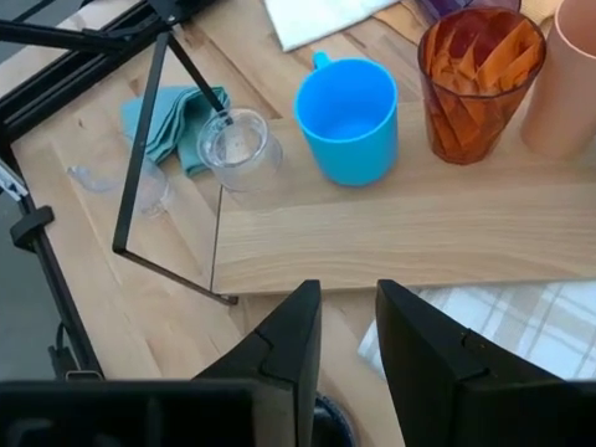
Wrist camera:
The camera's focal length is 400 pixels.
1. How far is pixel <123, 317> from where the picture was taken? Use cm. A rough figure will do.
approx. 46 cm
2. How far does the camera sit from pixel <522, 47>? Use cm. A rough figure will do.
approx. 30 cm
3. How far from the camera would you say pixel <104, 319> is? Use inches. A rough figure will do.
approx. 18 in
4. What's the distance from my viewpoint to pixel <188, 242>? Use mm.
approx. 479 mm
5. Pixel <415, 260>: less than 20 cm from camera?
no
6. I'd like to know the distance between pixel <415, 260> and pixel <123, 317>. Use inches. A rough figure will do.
approx. 13 in
